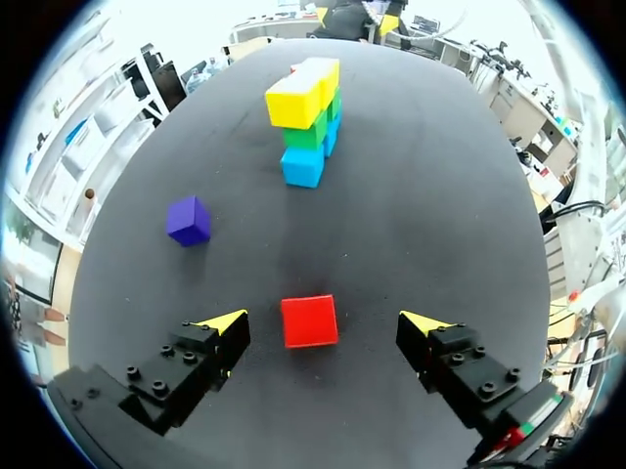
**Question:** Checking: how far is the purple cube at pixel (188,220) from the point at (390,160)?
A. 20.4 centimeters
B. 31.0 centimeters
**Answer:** A. 20.4 centimeters

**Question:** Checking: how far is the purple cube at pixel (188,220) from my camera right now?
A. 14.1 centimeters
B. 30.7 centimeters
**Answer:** A. 14.1 centimeters

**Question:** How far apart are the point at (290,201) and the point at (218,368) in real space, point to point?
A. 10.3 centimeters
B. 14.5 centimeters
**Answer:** B. 14.5 centimeters

